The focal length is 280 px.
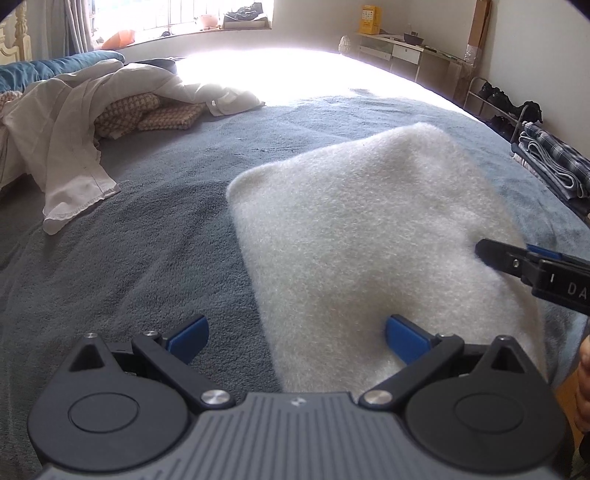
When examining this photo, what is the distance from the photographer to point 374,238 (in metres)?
0.17

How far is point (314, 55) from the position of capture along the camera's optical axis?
3.656ft

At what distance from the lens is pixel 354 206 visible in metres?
0.18

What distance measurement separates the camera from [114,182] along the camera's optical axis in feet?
0.95

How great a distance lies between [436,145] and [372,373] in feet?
0.67

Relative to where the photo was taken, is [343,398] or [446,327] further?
[446,327]

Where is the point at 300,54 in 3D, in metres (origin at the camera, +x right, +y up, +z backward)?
(0.014, 0.985, -1.116)

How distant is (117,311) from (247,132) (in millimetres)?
322

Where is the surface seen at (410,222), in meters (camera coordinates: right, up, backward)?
(0.075, 0.019, -0.172)

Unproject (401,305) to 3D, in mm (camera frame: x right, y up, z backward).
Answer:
(57, -30, -144)

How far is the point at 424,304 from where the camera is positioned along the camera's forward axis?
14.0cm

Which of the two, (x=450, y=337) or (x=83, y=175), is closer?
(x=450, y=337)

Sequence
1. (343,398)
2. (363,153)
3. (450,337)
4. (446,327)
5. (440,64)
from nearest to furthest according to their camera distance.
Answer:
(343,398)
(450,337)
(446,327)
(363,153)
(440,64)

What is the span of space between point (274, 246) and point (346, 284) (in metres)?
0.05

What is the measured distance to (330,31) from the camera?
1717 millimetres

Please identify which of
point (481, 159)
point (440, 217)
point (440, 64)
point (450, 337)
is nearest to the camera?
point (450, 337)

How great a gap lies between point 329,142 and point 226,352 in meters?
0.32

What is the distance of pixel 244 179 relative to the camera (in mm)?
239

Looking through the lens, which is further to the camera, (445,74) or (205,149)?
(445,74)

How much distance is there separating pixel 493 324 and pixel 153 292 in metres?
0.23

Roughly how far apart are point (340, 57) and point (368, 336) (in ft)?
5.00

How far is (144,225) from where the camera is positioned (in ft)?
0.80

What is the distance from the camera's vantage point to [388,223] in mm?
171
